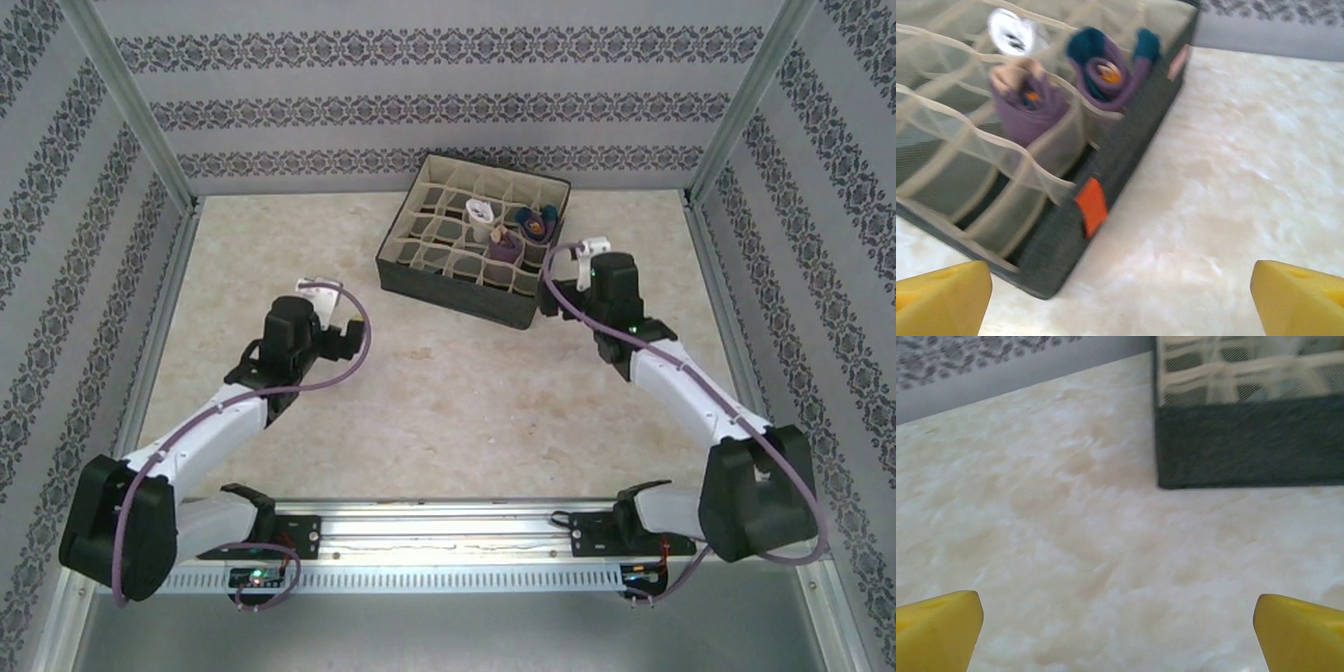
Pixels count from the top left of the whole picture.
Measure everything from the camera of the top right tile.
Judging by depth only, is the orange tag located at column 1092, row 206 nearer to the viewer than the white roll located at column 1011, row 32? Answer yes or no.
yes

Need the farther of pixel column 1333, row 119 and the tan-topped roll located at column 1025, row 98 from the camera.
pixel column 1333, row 119

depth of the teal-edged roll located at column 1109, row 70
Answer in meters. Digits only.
0.255

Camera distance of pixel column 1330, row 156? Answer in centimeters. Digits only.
32.1

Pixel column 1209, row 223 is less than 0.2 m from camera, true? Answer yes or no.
no

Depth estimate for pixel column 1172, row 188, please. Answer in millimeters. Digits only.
295

